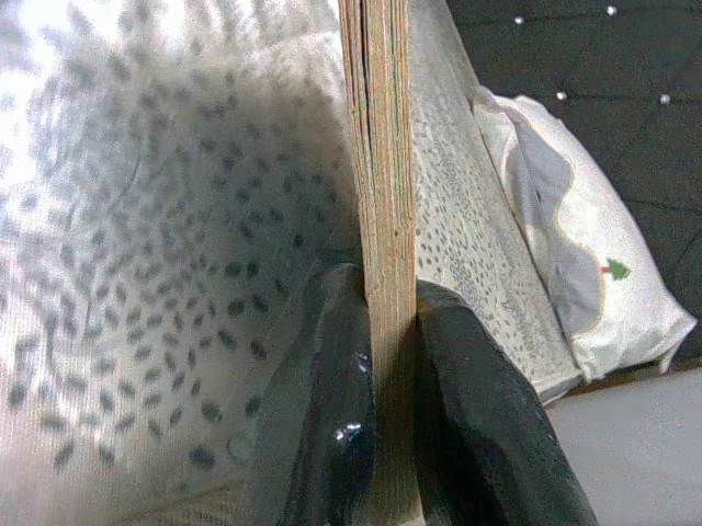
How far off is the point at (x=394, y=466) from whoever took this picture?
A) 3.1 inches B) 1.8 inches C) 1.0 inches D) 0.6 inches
A) 3.1 inches
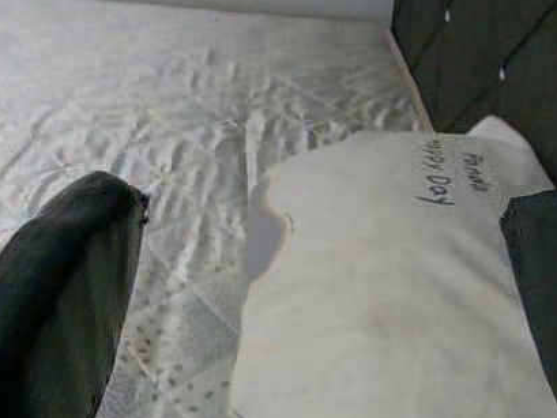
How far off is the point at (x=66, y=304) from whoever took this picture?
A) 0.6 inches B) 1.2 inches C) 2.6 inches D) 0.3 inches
C) 2.6 inches
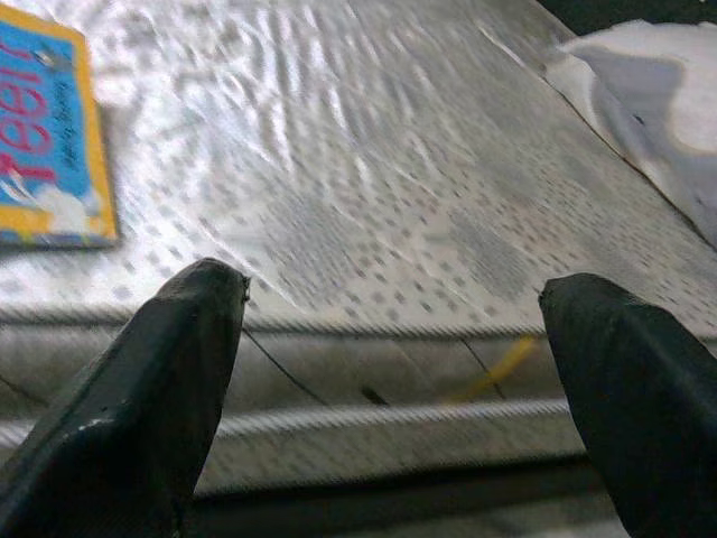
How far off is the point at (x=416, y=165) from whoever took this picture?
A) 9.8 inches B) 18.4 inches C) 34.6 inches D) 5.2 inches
B) 18.4 inches
